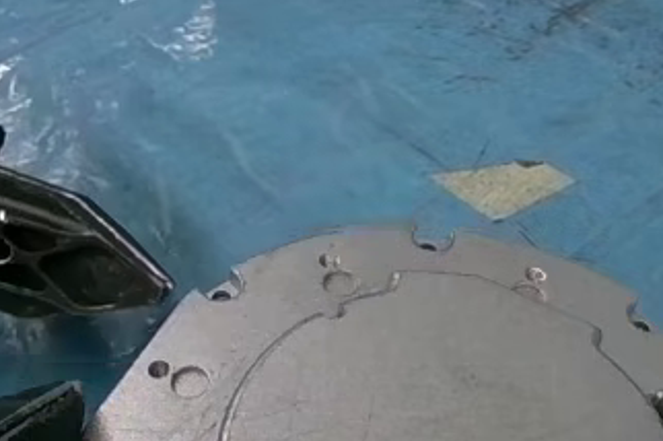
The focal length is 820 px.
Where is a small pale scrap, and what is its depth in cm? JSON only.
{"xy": [497, 190], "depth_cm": 21.2}
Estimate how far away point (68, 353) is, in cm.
21.0
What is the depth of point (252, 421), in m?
0.09
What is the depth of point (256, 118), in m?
0.26
